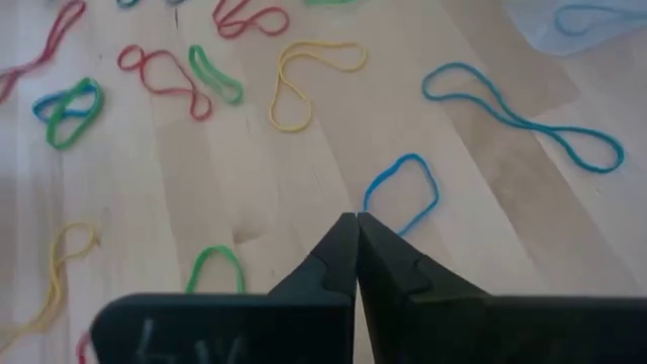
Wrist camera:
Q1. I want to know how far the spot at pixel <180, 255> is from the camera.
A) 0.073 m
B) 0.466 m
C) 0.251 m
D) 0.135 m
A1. C)

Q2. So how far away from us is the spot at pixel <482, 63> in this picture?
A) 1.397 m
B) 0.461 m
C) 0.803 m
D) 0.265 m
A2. D)

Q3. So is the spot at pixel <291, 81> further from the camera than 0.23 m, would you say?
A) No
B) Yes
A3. B)

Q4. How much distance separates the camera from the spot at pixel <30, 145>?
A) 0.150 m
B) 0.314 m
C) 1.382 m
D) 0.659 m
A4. B)

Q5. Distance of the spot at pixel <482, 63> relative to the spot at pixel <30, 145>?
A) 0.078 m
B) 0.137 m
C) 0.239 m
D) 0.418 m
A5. D)

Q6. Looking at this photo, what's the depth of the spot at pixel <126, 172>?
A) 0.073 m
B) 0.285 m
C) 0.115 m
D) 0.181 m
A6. B)

